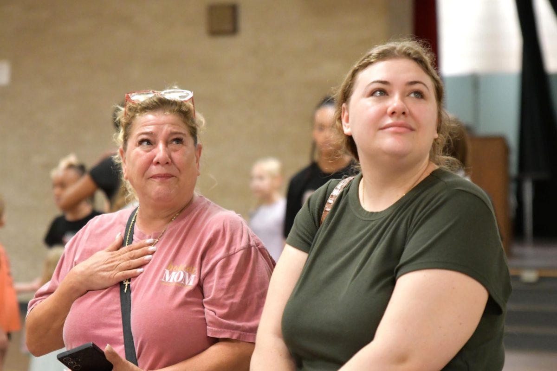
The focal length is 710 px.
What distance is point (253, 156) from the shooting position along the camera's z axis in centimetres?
676

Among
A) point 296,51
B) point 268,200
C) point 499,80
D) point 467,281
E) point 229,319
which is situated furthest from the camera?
point 499,80

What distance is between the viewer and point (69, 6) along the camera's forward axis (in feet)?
23.5

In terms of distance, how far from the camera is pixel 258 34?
6.73 metres

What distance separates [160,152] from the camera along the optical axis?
2.05 m

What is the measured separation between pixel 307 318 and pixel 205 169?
1048 mm

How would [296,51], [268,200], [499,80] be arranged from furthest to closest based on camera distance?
[499,80], [296,51], [268,200]

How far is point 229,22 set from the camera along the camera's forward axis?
6766 millimetres

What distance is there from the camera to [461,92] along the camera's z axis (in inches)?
364

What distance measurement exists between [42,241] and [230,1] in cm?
307

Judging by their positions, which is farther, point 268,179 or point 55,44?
point 55,44

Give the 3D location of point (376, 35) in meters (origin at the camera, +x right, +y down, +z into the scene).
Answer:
(0.88, -1.34, 6.38)

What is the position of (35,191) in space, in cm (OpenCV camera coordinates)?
(-250, 6, 731)

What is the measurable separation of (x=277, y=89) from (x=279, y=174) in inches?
53.7

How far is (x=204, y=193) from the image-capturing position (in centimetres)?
671

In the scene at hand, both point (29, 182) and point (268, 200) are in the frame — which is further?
point (29, 182)

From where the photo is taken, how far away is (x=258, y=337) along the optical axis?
69.3 inches

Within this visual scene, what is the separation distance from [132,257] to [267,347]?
20.5 inches

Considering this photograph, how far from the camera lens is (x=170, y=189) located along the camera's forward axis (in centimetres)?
206

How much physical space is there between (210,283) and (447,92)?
7.82m

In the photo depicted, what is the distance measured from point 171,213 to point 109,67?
17.3ft

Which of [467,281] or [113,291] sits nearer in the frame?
[467,281]

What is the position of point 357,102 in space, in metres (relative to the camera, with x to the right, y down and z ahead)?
(0.19, -0.20, 1.70)
